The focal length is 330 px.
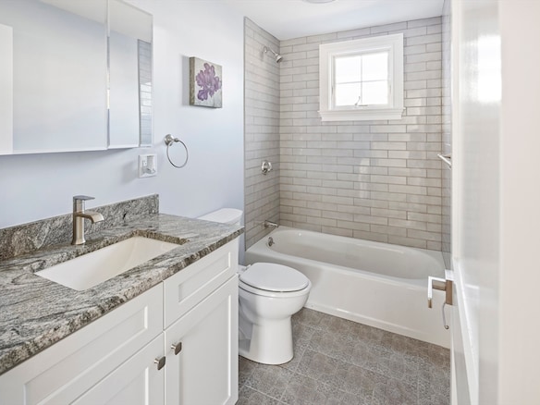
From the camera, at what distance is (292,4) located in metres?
2.57

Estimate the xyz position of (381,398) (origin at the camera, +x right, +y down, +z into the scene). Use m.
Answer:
(0.60, 1.05, 1.79)

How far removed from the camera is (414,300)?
2347mm

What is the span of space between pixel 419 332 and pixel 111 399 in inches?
81.3

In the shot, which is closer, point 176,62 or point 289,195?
point 176,62

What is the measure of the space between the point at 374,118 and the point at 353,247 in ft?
4.06

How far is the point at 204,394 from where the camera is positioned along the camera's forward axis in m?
1.41

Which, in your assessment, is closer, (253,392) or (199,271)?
(199,271)

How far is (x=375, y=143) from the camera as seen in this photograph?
3175 mm

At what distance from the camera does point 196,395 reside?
1.35 m

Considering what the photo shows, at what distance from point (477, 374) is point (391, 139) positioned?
9.38 ft

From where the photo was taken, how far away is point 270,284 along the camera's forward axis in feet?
6.70

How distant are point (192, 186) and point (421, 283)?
176cm

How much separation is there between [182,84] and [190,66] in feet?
0.46

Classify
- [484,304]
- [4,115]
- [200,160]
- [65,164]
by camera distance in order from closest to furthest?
[484,304] < [4,115] < [65,164] < [200,160]

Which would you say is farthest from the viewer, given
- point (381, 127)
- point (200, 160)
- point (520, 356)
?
point (381, 127)

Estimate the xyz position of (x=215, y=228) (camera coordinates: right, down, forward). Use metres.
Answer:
(-0.26, 0.13, 1.60)

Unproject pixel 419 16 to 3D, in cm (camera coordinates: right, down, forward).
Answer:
(126, -157, 281)

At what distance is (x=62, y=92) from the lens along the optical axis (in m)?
1.40

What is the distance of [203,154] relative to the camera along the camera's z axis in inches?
94.1

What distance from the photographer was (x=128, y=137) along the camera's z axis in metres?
1.72

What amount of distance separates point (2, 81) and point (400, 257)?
2.96 m
